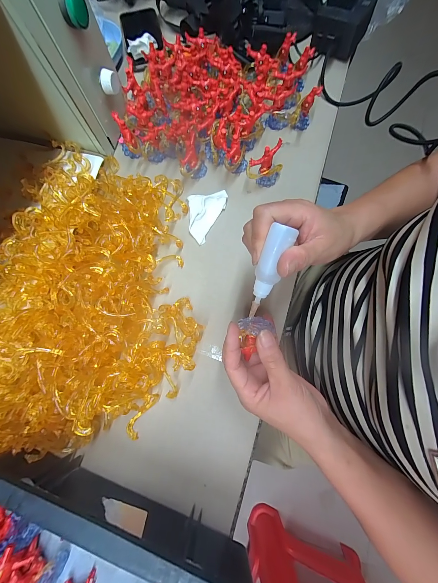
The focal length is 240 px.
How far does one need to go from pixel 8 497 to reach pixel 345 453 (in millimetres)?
291

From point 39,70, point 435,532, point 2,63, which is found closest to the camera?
point 435,532

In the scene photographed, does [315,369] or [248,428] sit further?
[315,369]

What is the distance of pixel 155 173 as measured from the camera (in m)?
0.38

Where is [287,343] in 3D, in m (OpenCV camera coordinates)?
(0.107, 0.081, 0.372)

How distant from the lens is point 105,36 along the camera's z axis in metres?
0.42

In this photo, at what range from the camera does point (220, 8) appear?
0.35 m

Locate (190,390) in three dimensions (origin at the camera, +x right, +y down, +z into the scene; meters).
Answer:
(-0.035, 0.122, 0.291)

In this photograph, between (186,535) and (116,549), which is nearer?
(116,549)

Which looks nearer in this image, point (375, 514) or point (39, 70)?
point (375, 514)

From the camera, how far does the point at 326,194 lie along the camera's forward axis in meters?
1.07

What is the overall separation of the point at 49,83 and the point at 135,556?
0.46m

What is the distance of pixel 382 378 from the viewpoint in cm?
20.7

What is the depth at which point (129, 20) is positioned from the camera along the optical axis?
454mm

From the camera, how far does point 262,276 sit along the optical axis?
207 mm

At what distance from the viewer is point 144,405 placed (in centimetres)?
28.2

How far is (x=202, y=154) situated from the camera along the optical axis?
0.36m

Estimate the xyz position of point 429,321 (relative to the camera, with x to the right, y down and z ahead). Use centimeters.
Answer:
(17.2, 2.5, 19.3)

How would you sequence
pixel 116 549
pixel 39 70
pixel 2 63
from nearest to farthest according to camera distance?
pixel 116 549 → pixel 39 70 → pixel 2 63

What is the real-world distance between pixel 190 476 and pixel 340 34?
0.67 meters

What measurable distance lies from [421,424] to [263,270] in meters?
0.16

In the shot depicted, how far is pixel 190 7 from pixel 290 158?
322 millimetres

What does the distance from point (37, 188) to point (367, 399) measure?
48.5cm
